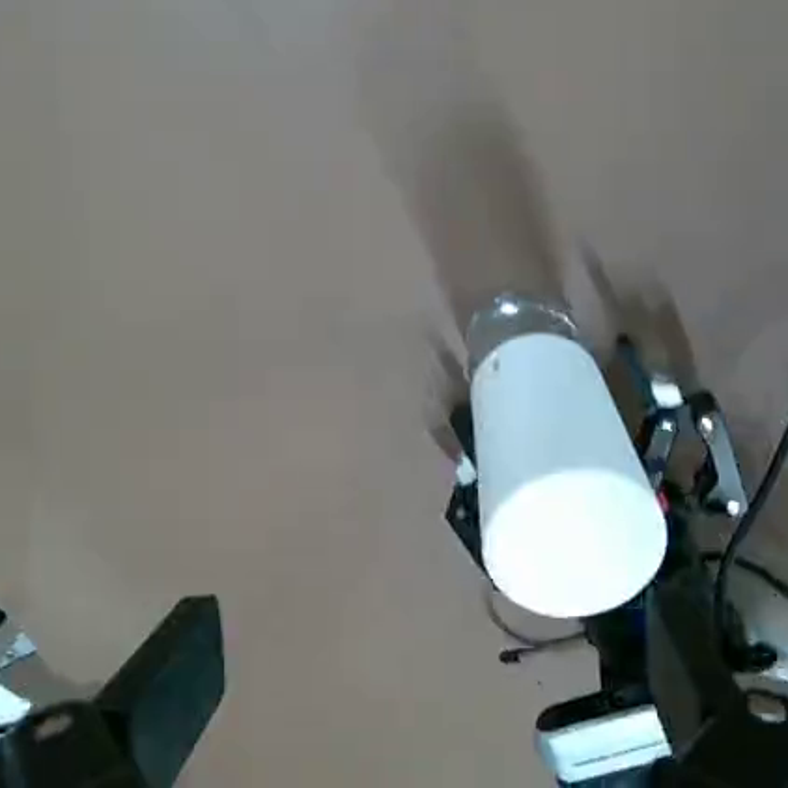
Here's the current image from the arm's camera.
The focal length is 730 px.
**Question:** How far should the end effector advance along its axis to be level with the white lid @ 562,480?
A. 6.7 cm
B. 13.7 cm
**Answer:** A.

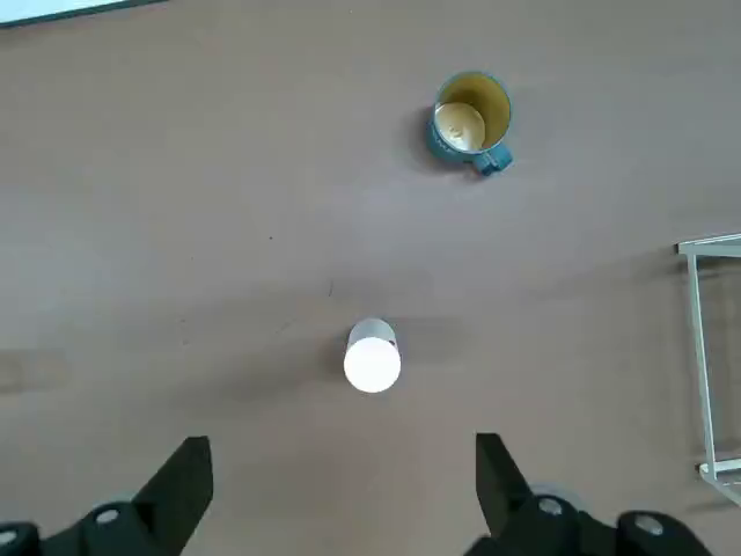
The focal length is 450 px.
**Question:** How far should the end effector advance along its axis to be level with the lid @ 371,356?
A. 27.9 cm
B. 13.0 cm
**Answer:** A.

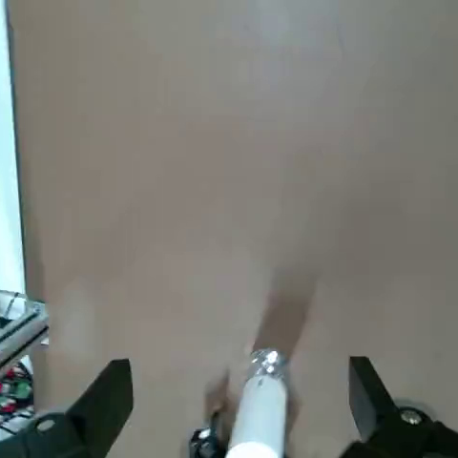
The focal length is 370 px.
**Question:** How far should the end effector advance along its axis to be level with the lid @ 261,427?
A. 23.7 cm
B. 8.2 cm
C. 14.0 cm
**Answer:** A.

